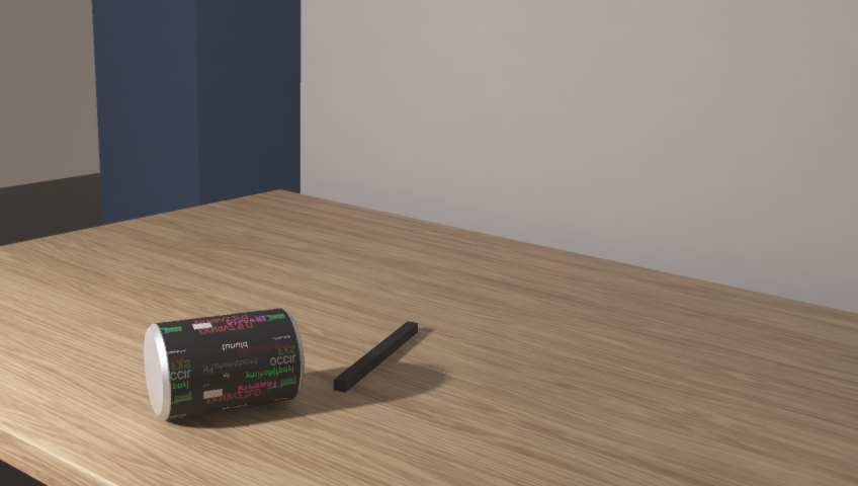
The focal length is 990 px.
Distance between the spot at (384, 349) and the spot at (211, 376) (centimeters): 20 cm
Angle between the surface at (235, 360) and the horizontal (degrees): 68 deg
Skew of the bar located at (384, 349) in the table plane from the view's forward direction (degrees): 21 deg
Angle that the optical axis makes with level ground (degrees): 15 deg
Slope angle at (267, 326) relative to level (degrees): 29 deg
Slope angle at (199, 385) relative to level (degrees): 90 deg
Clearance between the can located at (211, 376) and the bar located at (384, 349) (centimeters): 4 cm
